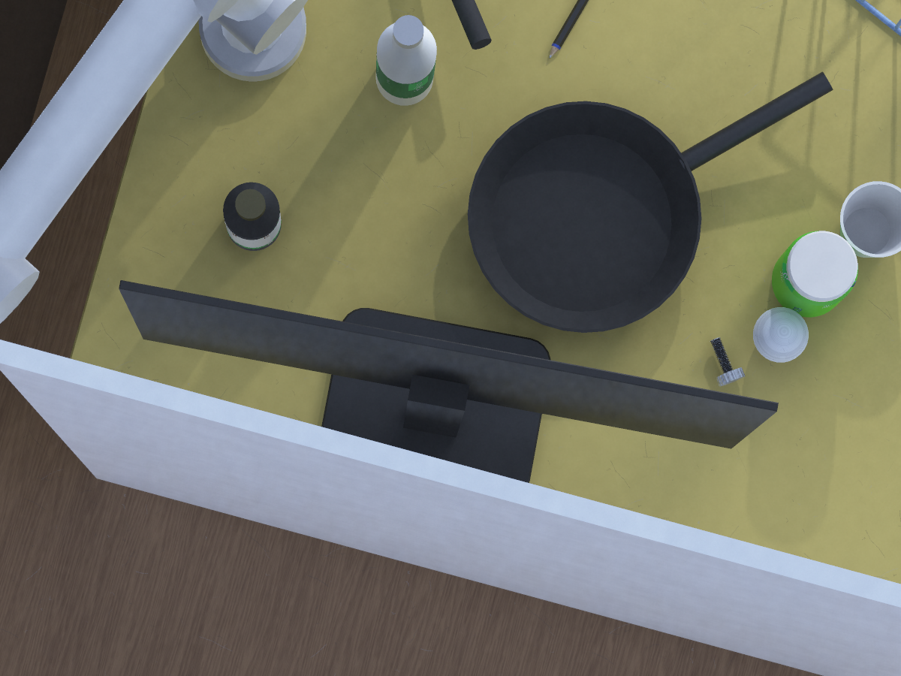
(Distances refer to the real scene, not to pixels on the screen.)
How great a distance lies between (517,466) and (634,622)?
76.1 cm

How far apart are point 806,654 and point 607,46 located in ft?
2.662

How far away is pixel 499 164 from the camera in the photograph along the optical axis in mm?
3528

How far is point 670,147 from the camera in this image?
3.515m

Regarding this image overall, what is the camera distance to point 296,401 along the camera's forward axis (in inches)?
138.34

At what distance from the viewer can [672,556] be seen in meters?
3.116

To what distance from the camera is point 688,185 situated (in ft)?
11.530

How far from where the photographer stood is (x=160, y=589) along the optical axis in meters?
4.246

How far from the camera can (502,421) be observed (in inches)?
138.09

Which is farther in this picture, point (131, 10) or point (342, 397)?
point (342, 397)

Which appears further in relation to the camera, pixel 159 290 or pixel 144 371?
pixel 144 371

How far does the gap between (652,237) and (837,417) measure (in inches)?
10.48

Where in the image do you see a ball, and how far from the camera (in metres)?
[780,334], 3.480 metres

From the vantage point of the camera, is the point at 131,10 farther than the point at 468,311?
No

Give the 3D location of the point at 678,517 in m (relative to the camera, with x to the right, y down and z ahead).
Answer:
(0.234, 0.184, 3.511)

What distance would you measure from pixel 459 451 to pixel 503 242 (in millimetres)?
221

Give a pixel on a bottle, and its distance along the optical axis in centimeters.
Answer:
(252,216), 340.8 centimeters

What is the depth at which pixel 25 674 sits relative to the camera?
422.9 centimetres

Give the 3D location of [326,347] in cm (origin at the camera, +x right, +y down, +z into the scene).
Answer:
(-11.4, 0.9, 316.3)
